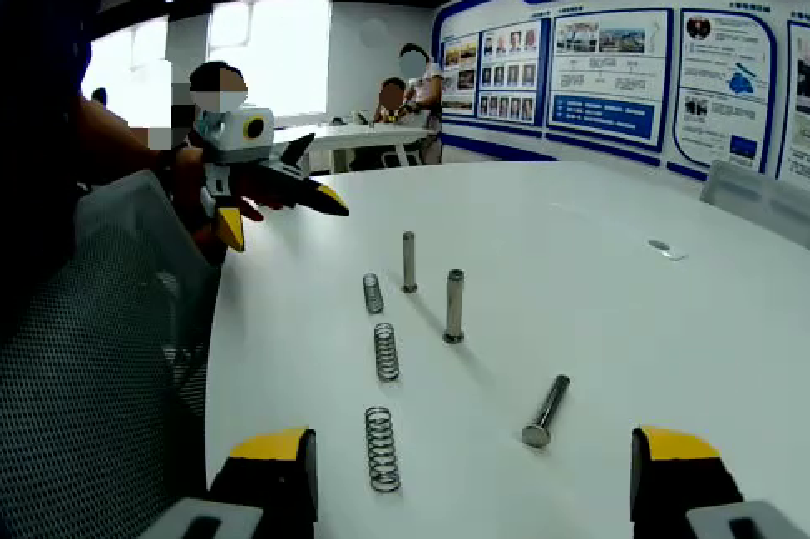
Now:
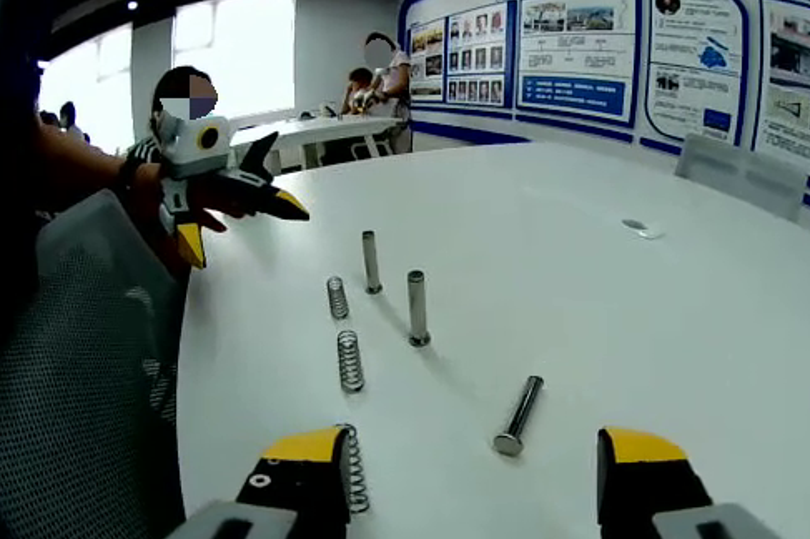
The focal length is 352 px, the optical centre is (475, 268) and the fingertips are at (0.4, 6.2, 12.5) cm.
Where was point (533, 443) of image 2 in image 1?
[559, 436]
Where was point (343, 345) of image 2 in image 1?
[380, 336]
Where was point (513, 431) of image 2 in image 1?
[541, 424]
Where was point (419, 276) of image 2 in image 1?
[459, 275]
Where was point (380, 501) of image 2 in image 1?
[408, 484]
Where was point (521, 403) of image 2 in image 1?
[549, 399]
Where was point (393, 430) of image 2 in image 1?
[426, 417]
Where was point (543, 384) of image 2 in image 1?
[569, 383]
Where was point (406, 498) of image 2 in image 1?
[436, 483]
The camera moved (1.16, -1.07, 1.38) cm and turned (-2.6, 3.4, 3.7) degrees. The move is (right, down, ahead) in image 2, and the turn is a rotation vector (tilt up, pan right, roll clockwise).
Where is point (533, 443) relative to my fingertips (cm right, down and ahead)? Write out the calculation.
In image 1: (559, 436)
Lens distortion: large, but it mostly cancels out here
With the camera's turn undone = (559, 436) rotated by (2.6, -3.4, -3.7) degrees = (546, 410)
Parallax in y = 410 - 443 = -33 px
Pixels from centre = 410 - 268 = 142 px
Depth = (focal length * move down - pixels from centre * move ahead) / parallax = (352 * (-1.07) - 142 * 1.38) / (-33) = (-376.64 - 195.96) / (-33) = -572.6 / (-33) = 17.4 cm
Right of the camera: about 3.1 cm
Down from the camera: about 9.6 cm
From the fingertips = (right, down, depth) - fingertips = (3.1, 9.6, 17.4) - (0.4, 6.2, 12.5) = (2.7, 3.4, 4.9) cm
Would the fingertips close on that exact spot? no
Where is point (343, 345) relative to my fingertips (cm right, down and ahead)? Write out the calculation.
In image 1: (380, 336)
Lens distortion: too large to triangulate
Depth by eye: about 24.2 cm
Right of the camera: about -9.7 cm
Down from the camera: about 5.6 cm
From the fingertips = (right, down, depth) - fingertips = (-9.7, 5.6, 24.2) - (0.4, 6.2, 12.5) = (-10.1, -0.6, 11.7) cm
Would the fingertips close on that exact spot? no
